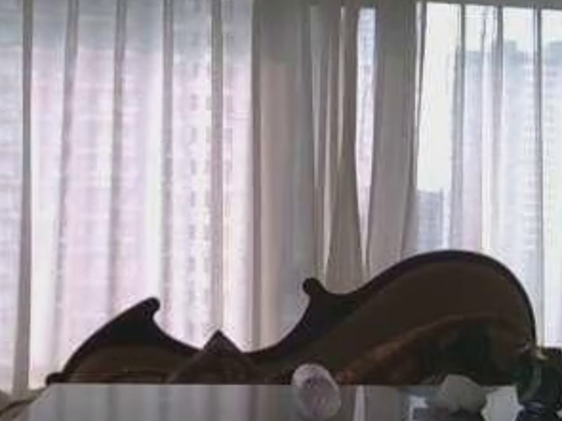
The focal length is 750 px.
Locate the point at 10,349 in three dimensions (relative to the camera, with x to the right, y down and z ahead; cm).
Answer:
(-110.1, 56.5, 296.3)

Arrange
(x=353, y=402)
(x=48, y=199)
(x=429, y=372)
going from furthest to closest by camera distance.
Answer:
(x=48, y=199) > (x=429, y=372) > (x=353, y=402)

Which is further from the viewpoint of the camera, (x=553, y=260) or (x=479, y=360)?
(x=553, y=260)

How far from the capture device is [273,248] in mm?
3156

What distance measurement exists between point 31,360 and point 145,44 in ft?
4.528

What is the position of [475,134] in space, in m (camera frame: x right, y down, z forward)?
(0.839, -0.325, 3.344)

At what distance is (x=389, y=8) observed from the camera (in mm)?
3320

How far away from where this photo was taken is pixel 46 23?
3.067 m

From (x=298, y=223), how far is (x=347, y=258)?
10.02 inches

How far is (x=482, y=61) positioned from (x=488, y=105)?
0.628ft

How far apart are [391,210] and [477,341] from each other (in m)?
1.010

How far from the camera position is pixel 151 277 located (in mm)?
3072

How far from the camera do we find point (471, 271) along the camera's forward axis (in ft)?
8.605

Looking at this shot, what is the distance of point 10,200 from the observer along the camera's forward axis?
2.999m

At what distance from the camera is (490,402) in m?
1.210

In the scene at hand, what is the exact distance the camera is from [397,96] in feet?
10.831

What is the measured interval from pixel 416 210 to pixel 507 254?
0.452 metres

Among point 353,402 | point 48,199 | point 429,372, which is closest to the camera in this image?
point 353,402

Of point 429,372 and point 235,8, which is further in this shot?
point 235,8

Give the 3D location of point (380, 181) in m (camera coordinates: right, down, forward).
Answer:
(0.421, -0.118, 3.266)

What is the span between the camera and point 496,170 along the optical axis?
3.348 m

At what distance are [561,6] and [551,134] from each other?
0.563 metres

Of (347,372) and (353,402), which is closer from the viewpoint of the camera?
(353,402)
